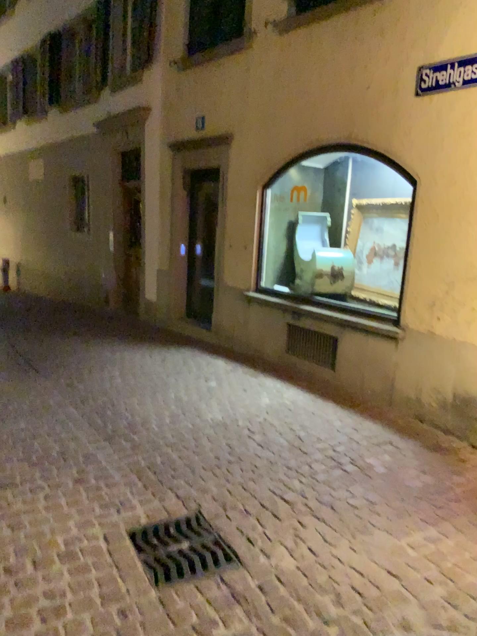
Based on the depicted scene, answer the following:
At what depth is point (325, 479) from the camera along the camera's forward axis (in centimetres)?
310

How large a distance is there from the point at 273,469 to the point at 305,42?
373 centimetres

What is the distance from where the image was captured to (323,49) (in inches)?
182

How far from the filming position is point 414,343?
4023 mm

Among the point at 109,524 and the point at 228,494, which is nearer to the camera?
the point at 109,524

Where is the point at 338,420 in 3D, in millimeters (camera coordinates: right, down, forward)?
(772, 837, 4074)

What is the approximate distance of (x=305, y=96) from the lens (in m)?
4.78

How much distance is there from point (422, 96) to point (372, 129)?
479 millimetres

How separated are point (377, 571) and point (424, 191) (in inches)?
105

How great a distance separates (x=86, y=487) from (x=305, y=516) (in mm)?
1212

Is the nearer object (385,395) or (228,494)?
(228,494)

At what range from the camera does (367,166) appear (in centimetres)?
495

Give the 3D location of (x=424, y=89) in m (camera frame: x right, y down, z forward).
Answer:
(1.35, -1.60, 3.82)

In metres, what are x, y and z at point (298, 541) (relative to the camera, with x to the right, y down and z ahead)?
(0.28, 1.07, 2.46)

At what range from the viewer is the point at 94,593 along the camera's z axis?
2.07 m

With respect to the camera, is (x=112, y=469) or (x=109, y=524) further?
(x=112, y=469)

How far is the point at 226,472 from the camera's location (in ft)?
10.4

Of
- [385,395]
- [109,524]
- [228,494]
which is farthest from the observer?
[385,395]

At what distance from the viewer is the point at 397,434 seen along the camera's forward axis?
383cm

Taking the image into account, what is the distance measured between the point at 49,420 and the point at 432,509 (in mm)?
2704

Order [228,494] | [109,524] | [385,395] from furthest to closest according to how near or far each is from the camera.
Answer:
[385,395]
[228,494]
[109,524]

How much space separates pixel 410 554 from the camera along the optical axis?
93.0 inches

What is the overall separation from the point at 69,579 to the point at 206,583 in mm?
554
